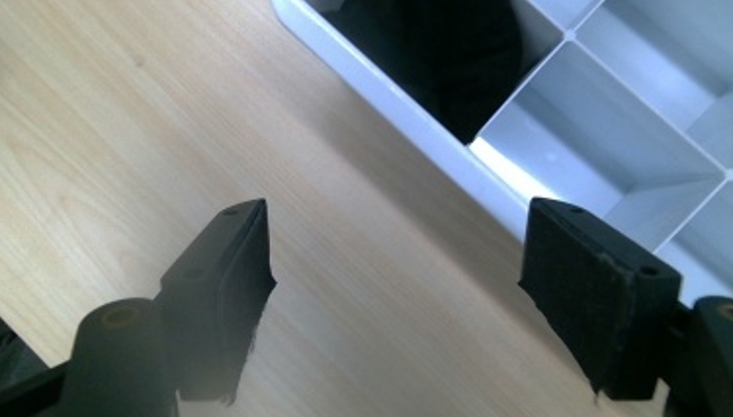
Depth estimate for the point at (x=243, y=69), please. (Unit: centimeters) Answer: 21.2
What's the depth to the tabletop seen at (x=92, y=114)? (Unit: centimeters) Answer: 21.8
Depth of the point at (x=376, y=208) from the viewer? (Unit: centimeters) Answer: 21.0
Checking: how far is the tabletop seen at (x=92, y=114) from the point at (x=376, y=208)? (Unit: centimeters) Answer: 15.6
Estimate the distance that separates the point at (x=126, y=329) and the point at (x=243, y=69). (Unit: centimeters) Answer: 17.5
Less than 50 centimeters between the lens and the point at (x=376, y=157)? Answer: Yes
